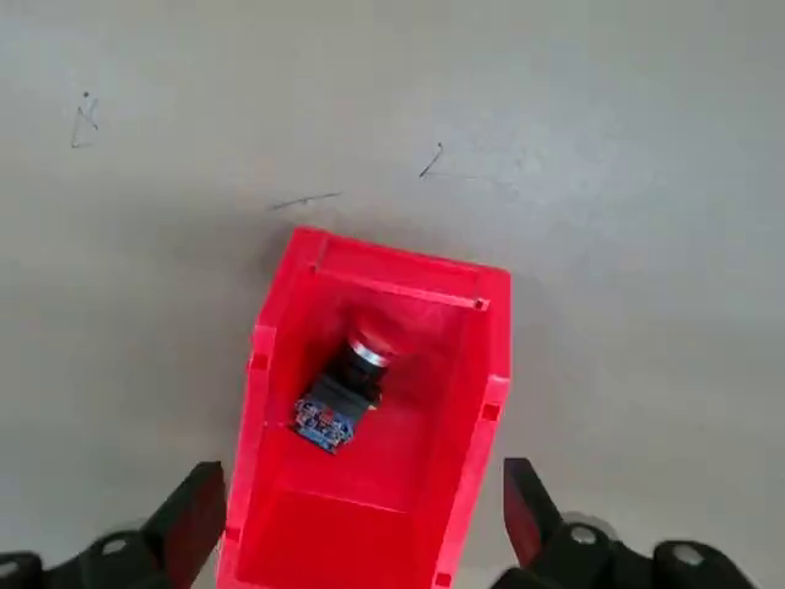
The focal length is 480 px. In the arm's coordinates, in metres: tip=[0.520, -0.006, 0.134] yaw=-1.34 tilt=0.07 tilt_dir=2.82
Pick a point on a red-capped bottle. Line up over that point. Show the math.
Red-capped bottle: pixel (341, 384)
Where the gripper would land: (386, 361)
Error right in the image ≈ -0.024 m
Error up in the image ≈ -0.012 m
Image right, in the arm's axes = (cos(yaw), sin(yaw)) = (cos(-1.34), sin(-1.34)) = (0.229, -0.973)
Image up, in the arm's axes = (-sin(yaw), cos(yaw)) = (0.973, 0.229)
Move = error right * image right + error up * image up = -0.024 * (0.229, -0.973) + (-0.012) * (0.973, 0.229) = (-0.017, 0.021) m
New position = tip + move = (0.520, -0.006) + (-0.017, 0.021) = (0.503, 0.015) m
Length of the move = sqrt((-0.017)^2 + 0.021^2) = 0.027 m
Lined up before moving (within 0.02 m)? 0.027 >= 0.02, so no
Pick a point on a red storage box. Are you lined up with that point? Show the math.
Red storage box: pixel (369, 419)
Where the gripper would land: (386, 361)
Error right in the image ≈ -0.012 m
Error up in the image ≈ -0.041 m
Image right, in the arm's axes = (cos(yaw), sin(yaw)) = (cos(-1.34), sin(-1.34)) = (0.229, -0.973)
Image up, in the arm's axes = (-sin(yaw), cos(yaw)) = (0.973, 0.229)
Move = error right * image right + error up * image up = -0.012 * (0.229, -0.973) + (-0.041) * (0.973, 0.229) = (-0.043, 0.002) m
New position = tip + move = (0.520, -0.006) + (-0.043, 0.002) = (0.477, -0.004) m
Length of the move = sqrt((-0.043)^2 + 0.002^2) = 0.043 m
Lined up (within 0.02 m)? 0.043 >= 0.02, so no
